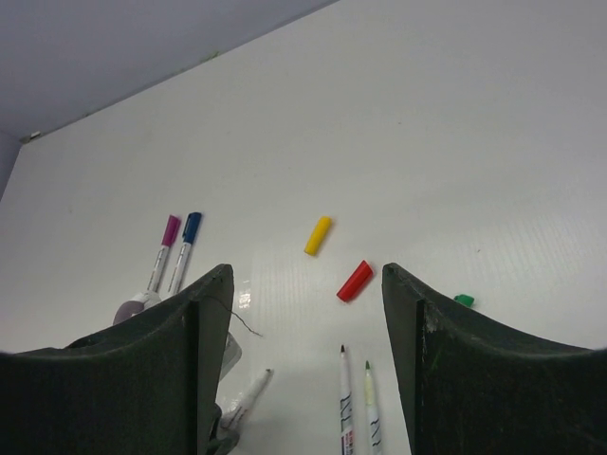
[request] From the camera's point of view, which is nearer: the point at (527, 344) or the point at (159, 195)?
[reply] the point at (527, 344)
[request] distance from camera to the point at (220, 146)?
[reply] 50.7 centimeters
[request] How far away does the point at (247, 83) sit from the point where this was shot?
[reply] 54.0 centimeters
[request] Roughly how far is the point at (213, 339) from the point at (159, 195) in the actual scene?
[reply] 44.7 centimeters
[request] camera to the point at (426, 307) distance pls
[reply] 9.6 centimeters
